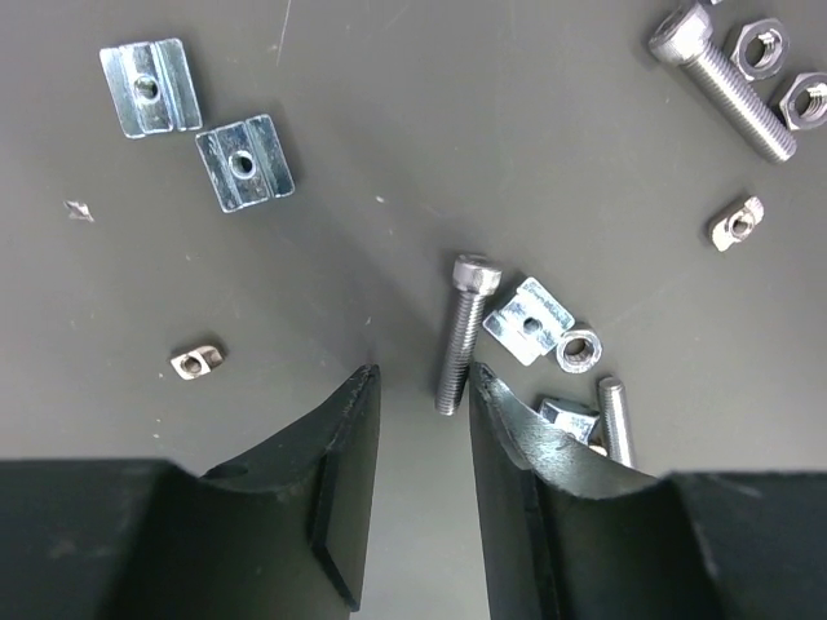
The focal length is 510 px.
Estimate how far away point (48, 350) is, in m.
0.143
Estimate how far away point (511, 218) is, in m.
0.137
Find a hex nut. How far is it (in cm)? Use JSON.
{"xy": [768, 31], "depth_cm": 12.3}
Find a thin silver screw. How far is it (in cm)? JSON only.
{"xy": [610, 388], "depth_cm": 15.3}
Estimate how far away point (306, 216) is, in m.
0.134
